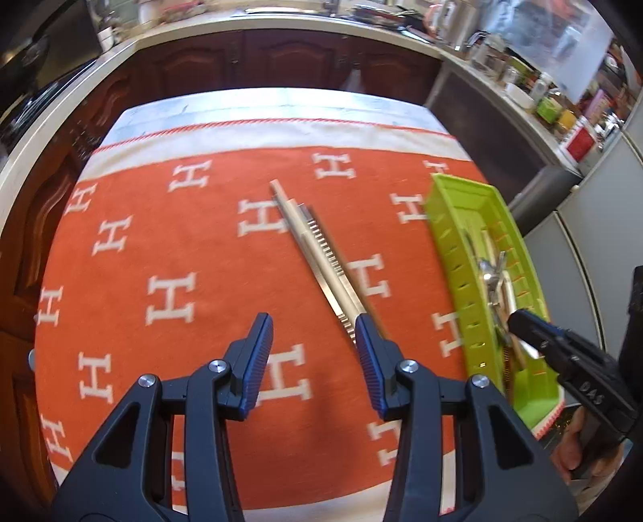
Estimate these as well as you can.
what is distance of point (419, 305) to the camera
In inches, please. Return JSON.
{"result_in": 8.5}

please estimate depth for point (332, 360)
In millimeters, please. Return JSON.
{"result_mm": 181}

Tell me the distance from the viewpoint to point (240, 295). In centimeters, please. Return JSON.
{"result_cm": 19.6}

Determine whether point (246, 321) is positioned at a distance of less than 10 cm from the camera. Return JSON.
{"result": false}

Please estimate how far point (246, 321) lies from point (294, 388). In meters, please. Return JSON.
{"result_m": 0.065}

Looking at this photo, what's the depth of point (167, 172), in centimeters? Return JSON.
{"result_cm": 24.9}

